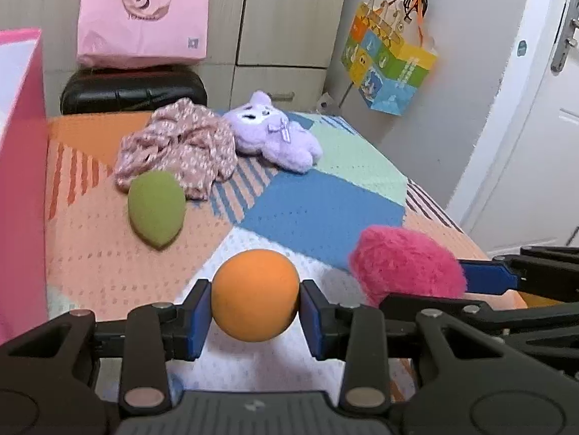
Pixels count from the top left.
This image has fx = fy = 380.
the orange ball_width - 3.3 centimeters
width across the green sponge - 3.9 centimeters
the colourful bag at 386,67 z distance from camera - 81.6 centimeters
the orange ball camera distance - 13.4 centimeters
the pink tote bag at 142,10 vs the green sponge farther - the pink tote bag
